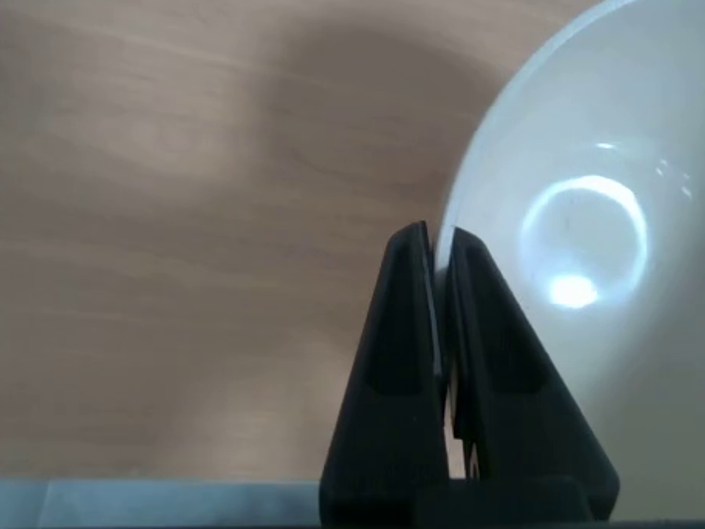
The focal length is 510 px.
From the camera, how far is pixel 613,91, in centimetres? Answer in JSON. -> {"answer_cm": 14.8}
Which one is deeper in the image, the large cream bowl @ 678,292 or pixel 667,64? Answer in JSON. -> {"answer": "large cream bowl @ 678,292"}
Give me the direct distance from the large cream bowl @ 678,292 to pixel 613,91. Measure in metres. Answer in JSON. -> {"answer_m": 0.082}
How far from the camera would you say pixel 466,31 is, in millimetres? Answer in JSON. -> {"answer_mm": 216}
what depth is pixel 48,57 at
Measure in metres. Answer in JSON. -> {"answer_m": 0.176}
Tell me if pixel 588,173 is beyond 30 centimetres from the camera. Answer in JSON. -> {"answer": false}
